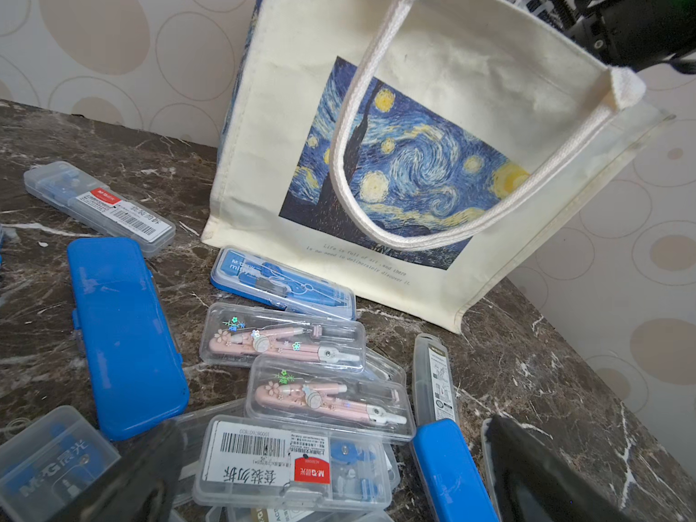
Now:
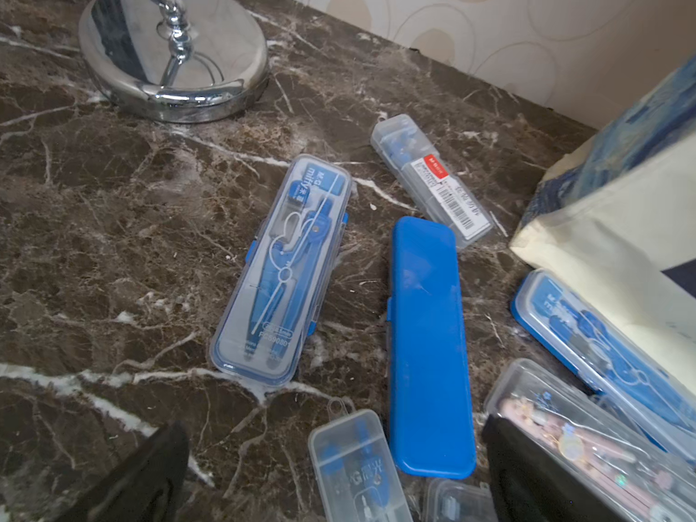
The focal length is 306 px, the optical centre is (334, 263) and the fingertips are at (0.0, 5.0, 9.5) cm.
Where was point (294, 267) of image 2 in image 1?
out of view
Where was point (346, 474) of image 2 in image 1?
[37, 473]
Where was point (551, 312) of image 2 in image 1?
[238, 271]
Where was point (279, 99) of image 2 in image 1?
out of view
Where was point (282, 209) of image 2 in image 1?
out of view
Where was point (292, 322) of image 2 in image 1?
out of view
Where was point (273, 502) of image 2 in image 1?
out of view
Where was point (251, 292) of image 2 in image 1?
out of view
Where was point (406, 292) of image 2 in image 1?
[90, 296]
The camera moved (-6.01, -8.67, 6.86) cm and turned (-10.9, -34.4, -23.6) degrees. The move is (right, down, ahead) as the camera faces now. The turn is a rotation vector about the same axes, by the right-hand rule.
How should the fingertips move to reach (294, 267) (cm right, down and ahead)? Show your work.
Same point in image 1: out of view, so can't triangulate
Depth ≈ 20.2 cm
Right of the camera = (x - centre x) · depth / focal length = (294 - 334) · 20.2 / 306 = -2.6 cm
Down from the camera = (y - centre y) · depth / focal length = (267 - 263) · 20.2 / 306 = 0.3 cm
Offset = (right, down, depth) - fingertips = (-2.6, 0.3, 20.2) - (0.0, 5.0, 9.5) = (-2.6, -4.7, 10.7) cm
Would the fingertips close on that exact spot? no
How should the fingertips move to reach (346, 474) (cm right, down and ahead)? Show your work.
Same point in image 1: (37, 473)
Lens distortion: small
With the camera's turn undone = (37, 473) rotated by (10.9, 34.4, 23.6) degrees = (260, 293)
Shift in y = 293 - 474 = -181 px
Pixels from centre = 293 - 263 = 30 px
Depth = (focal length · move down - pixels from centre · move ahead) / shift = (306 · (-8.67) - 30 · 6.86) / (-181) = (-2653.02 - 205.8) / (-181) = -2858.82 / (-181) = 15.8 cm
Right of the camera ≈ 0.6 cm
Down from the camera ≈ 10.2 cm
Offset = (right, down, depth) - fingertips = (0.6, 10.2, 15.8) - (0.0, 5.0, 9.5) = (0.6, 5.2, 6.3) cm
Would the fingertips close on that exact spot? no
